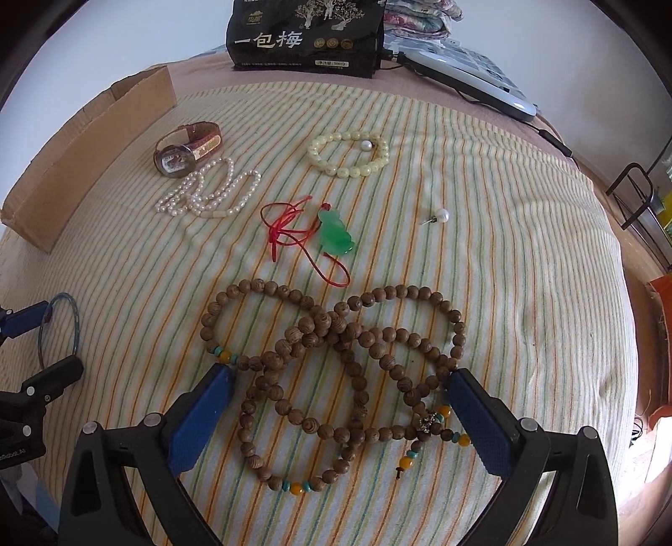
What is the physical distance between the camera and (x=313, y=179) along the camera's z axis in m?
0.16

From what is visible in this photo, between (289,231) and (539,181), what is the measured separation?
24.6 cm

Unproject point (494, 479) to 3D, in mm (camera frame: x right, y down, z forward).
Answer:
(80, 96, 87)

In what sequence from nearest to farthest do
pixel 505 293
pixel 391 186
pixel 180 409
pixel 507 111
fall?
pixel 180 409 → pixel 505 293 → pixel 391 186 → pixel 507 111

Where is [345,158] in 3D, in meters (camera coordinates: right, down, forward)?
(0.005, -0.095, 0.166)

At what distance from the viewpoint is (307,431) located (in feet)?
0.32

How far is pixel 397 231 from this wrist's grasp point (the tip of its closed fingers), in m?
0.08

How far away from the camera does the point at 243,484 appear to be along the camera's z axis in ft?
0.28

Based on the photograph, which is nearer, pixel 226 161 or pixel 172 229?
pixel 172 229

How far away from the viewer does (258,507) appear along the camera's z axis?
81 mm

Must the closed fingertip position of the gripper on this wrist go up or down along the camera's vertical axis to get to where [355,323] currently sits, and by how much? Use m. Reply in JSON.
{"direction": "up", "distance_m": 0.022}

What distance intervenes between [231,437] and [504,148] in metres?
0.33

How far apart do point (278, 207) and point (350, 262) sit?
0.06 meters

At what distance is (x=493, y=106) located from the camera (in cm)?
25.0

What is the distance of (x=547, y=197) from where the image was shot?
6.81 inches

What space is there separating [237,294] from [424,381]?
0.322 feet

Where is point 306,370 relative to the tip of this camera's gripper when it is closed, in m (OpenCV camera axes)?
(-0.015, -0.002, -0.019)

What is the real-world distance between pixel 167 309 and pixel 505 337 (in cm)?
18.4

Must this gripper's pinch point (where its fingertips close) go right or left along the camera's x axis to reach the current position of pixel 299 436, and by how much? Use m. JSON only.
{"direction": "left", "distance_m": 0.018}

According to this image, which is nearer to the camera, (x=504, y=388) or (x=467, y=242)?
(x=504, y=388)

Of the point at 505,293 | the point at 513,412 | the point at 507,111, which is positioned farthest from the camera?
the point at 507,111

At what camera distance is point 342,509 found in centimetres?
8.3

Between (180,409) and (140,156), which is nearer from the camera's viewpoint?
(180,409)

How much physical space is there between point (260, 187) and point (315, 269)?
72 millimetres

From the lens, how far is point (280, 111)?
0.652 feet

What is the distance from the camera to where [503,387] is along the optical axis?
0.11m

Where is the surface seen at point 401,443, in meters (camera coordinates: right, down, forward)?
(0.028, 0.067, 0.098)
